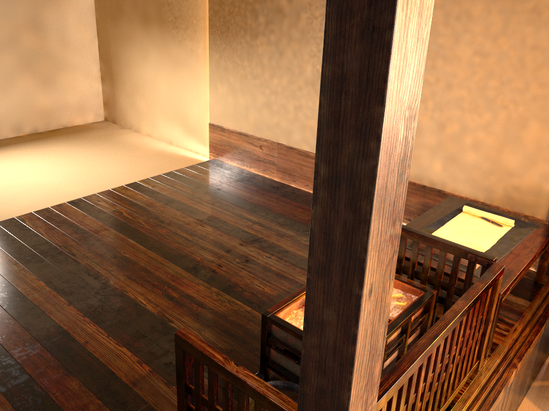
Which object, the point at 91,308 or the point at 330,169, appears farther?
the point at 91,308

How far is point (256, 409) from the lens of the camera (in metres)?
1.42

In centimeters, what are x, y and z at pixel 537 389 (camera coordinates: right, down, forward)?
(138, 97, 273)

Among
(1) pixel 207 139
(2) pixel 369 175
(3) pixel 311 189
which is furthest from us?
(1) pixel 207 139

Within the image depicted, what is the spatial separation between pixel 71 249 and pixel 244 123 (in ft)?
5.92

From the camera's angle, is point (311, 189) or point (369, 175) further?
point (311, 189)

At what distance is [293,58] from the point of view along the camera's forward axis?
3.71 meters

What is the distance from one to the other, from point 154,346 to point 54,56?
3884 mm

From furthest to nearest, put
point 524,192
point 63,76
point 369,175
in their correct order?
point 63,76 → point 524,192 → point 369,175

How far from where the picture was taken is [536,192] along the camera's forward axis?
2862 millimetres

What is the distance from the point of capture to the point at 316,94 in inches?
144

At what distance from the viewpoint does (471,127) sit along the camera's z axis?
3.00 metres

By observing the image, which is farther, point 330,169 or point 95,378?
point 95,378

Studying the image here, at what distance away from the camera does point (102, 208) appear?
3.54 metres

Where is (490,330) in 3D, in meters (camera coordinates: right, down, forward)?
(0.92, 0.53, 2.21)

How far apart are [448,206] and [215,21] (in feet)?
7.91

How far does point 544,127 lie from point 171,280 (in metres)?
2.15

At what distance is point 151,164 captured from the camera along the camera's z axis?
4.52 metres

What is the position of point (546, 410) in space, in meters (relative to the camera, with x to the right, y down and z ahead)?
(1.36, 1.02, 2.60)

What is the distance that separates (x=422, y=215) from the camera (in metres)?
2.82

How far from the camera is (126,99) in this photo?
533cm

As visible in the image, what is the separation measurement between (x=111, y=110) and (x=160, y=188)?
2092 millimetres

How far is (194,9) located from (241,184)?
1.60m
